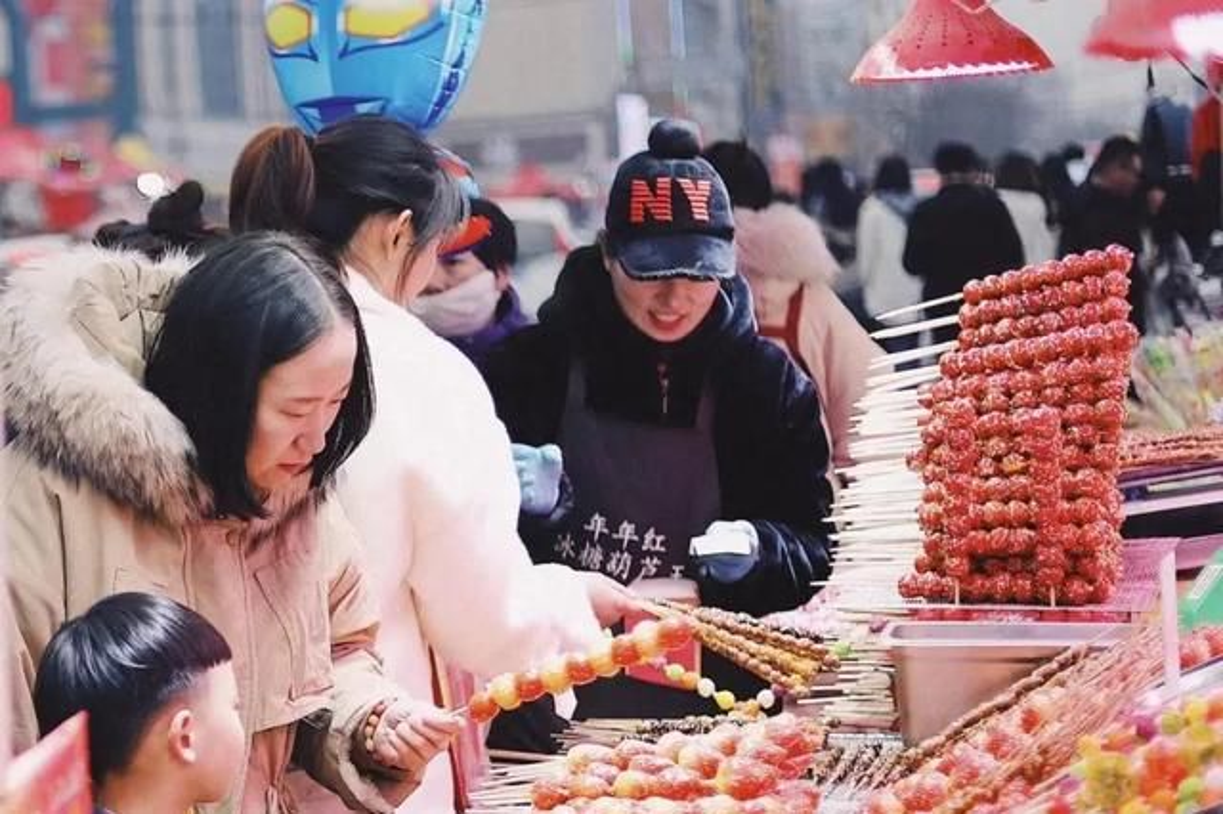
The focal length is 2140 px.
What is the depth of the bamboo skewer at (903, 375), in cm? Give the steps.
Edges: (868, 378), (939, 373)
True size ≈ 13.1 cm
Size in pixels = √((939 − 868)² + (378 − 373)²) = 71 px
Distance from the camera = focal length × true size ÷ size in pixels = 2140 × 13.1 ÷ 71 = 394.8 cm
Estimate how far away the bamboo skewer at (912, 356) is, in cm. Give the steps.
Edges: (871, 367), (954, 344)
True size ≈ 15.9 cm
Size in pixels = √((954 − 871)² + (367 − 344)²) = 86 px
Distance from the camera = focal length × true size ÷ size in pixels = 2140 × 15.9 ÷ 86 = 395.7 cm
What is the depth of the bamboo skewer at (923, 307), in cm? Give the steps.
Edges: (875, 318), (957, 306)
True size ≈ 15.6 cm
Size in pixels = √((957 − 875)² + (318 − 306)²) = 83 px
Distance from the camera = focal length × true size ÷ size in pixels = 2140 × 15.6 ÷ 83 = 402.2 cm
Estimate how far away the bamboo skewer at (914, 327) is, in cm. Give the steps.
Edges: (877, 319), (958, 318)
True size ≈ 15.1 cm
Size in pixels = √((958 − 877)² + (319 − 318)²) = 81 px
Distance from the camera = focal length × true size ÷ size in pixels = 2140 × 15.1 ÷ 81 = 398.9 cm
